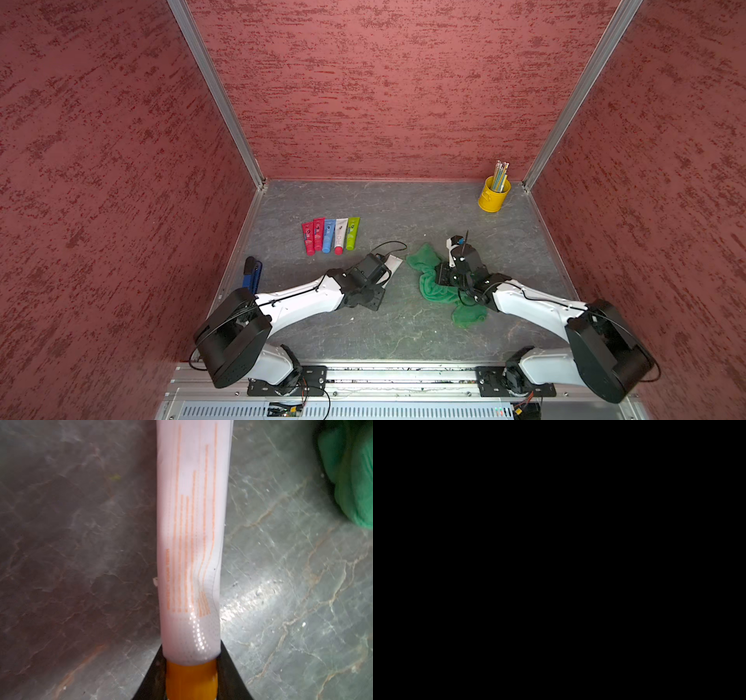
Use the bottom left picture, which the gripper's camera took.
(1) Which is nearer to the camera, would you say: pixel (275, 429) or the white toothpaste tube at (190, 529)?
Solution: The white toothpaste tube at (190, 529)
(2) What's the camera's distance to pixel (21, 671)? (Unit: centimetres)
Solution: About 12.6 centimetres
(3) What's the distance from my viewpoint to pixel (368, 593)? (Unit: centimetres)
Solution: About 14.3 centimetres
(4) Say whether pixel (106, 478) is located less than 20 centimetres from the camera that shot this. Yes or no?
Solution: Yes
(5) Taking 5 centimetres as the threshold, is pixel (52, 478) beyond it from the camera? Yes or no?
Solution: Yes
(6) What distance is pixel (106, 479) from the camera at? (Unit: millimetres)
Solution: About 124 millimetres
